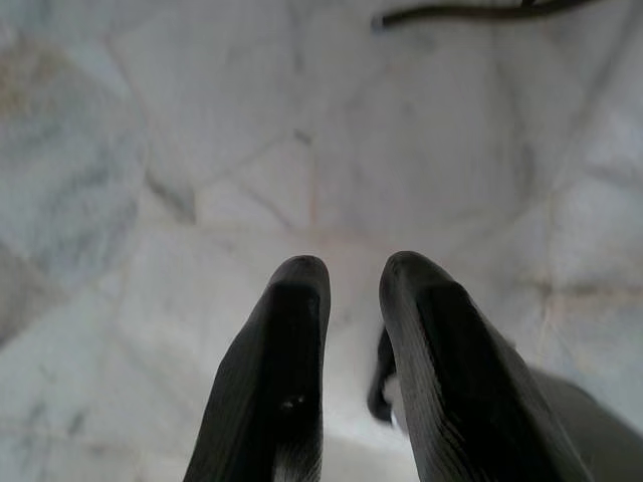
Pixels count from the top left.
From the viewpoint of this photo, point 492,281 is 0.68 m away.
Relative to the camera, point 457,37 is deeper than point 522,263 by 0.13 m.
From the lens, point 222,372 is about 0.07 m away.
